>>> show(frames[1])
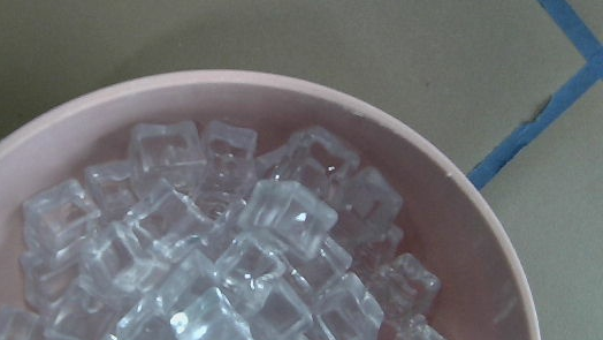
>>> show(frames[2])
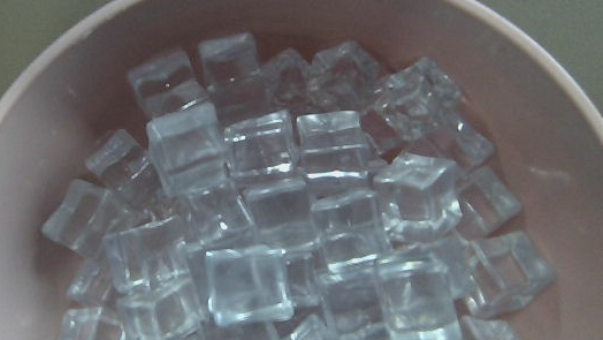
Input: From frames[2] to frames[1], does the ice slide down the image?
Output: no
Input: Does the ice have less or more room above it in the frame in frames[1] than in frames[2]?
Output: less
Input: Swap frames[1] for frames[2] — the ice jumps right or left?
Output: right
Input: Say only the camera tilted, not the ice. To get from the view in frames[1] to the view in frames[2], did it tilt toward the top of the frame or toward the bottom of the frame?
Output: toward the top of the frame
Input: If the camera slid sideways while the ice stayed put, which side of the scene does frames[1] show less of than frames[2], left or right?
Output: left
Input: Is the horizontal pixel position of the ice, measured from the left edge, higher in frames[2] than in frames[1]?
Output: yes
